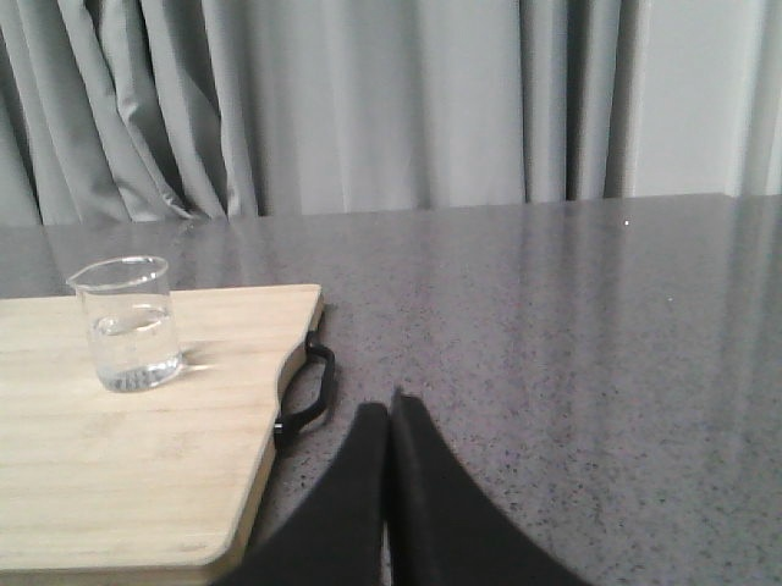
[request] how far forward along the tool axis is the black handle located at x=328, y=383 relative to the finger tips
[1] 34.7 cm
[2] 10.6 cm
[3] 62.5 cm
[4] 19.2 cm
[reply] [4]
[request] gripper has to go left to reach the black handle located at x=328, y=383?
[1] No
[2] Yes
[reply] [2]
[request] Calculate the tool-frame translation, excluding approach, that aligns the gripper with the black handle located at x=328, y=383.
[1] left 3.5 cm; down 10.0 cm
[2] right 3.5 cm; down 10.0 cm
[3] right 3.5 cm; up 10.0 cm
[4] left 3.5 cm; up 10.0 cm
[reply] [1]
